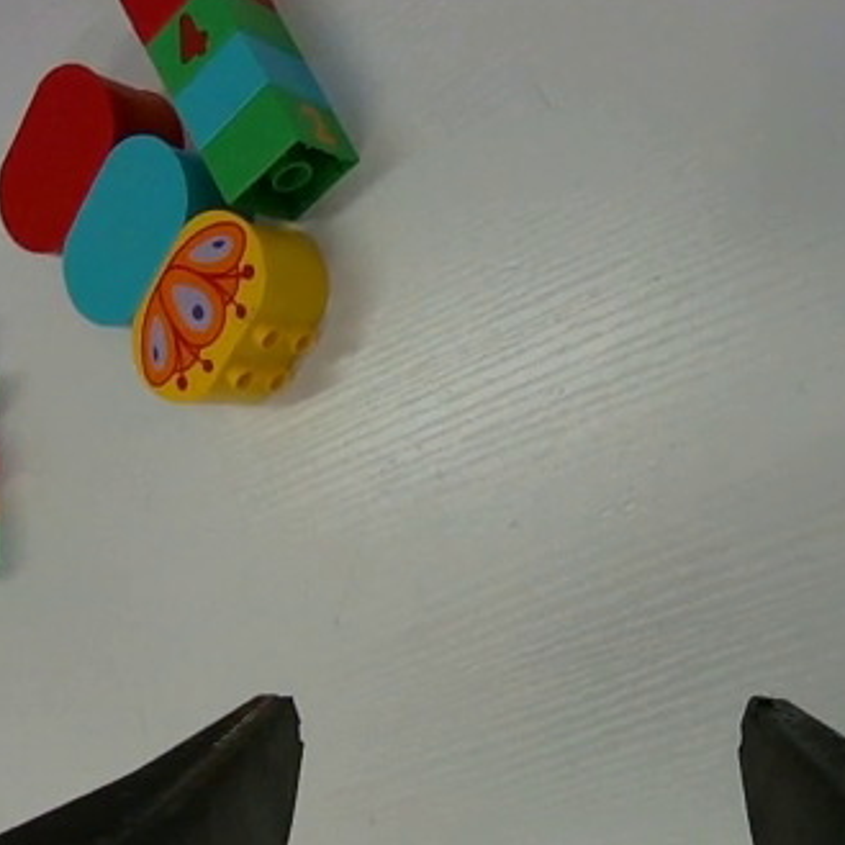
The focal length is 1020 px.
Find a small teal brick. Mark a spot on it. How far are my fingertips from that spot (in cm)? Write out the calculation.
Where the fingertips would meet: pixel (515, 718), depth: about 14.9 cm
Small teal brick: pixel (247, 65), depth: about 28.7 cm
Forward = object depth - fingertip depth = 28.7 - 14.9 = 13.8 cm
Right of the fingertips: about -7.7 cm
Down from the fingertips: about -16.7 cm
Straight-line distance = sqrt(forward^2 + right^2 + down^2) = sqrt(13.8^2 + (-7.7)^2 + (-16.7)^2) = 23.0 cm
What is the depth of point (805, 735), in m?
0.12
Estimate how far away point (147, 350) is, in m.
0.32
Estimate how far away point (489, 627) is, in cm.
31.5
